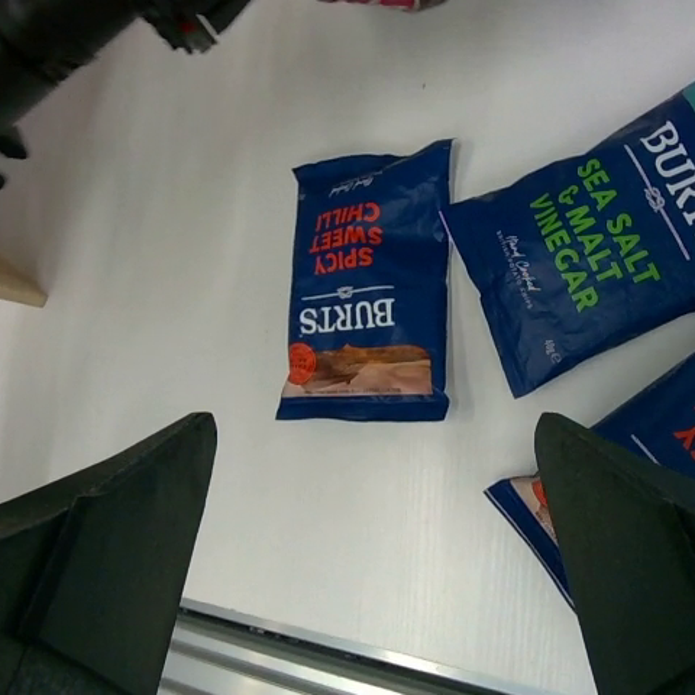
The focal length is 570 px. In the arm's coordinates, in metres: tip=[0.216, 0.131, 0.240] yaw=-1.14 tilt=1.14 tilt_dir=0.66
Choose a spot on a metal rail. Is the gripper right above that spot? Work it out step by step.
Metal rail: pixel (332, 659)
Spot straight below the gripper: (543, 453)
Gap right in the picture ≈ -0.151 m
Gap up in the picture ≈ -0.137 m
Picture right, in the arm's axes = (cos(yaw), sin(yaw)) = (cos(-1.14), sin(-1.14)) = (0.418, -0.909)
Picture up, in the arm's axes = (-sin(yaw), cos(yaw)) = (0.909, 0.418)
Move = gap right × picture right + gap up × picture up = -0.151 × (0.418, -0.909) + (-0.137) × (0.909, 0.418) = (-0.188, 0.080) m
Goal = tip + move = (0.216, 0.131) + (-0.188, 0.080) = (0.028, 0.211) m
Distance to move = √((-0.188)² + 0.080²) = 0.204 m
Lined up (within 0.02 m)? 0.204 ≥ 0.02, so no
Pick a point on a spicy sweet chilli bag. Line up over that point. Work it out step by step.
Spicy sweet chilli bag: pixel (367, 290)
Spot straight below the gripper: (543, 453)
Gap right in the picture ≈ -0.103 m
Gap up in the picture ≈ 0.110 m
Picture right, in the arm's axes = (cos(yaw), sin(yaw)) = (cos(-1.14), sin(-1.14)) = (0.418, -0.909)
Picture up, in the arm's axes = (-sin(yaw), cos(yaw)) = (0.909, 0.418)
Move = gap right × picture right + gap up × picture up = -0.103 × (0.418, -0.909) + 0.110 × (0.909, 0.418) = (0.057, 0.140) m
Goal = tip + move = (0.216, 0.131) + (0.057, 0.140) = (0.273, 0.271) m
Distance to move = √(0.057² + 0.140²) = 0.151 m
Lined up before moving (within 0.02 m)? 0.151 ≥ 0.02, so no
